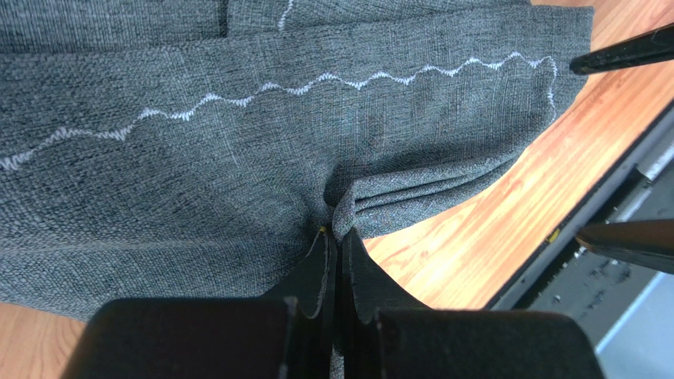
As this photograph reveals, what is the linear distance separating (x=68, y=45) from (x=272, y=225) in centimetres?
8.6

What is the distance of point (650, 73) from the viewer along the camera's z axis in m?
0.24

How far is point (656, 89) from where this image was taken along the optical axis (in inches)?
9.61

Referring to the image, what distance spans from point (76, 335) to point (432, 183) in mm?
154

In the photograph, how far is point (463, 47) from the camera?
0.15 metres

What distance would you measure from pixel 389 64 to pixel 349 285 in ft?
0.32

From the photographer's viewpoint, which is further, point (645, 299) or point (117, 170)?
point (645, 299)

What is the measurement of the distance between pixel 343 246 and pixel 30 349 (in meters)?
0.12

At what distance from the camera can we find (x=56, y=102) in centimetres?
9.9

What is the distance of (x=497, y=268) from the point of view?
0.735ft

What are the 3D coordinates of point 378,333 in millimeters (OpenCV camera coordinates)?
(4, 14, 34)

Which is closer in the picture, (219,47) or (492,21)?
(219,47)

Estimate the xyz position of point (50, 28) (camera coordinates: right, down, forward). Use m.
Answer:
(-0.085, -0.048, 0.098)

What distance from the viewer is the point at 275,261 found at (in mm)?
140

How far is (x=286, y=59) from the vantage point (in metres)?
0.12

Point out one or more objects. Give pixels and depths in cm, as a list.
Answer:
- bare tabletop (466,245): 20.5 cm

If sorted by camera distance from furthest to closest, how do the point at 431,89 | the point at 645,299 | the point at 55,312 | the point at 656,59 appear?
the point at 645,299, the point at 431,89, the point at 55,312, the point at 656,59

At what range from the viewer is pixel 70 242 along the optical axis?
104mm
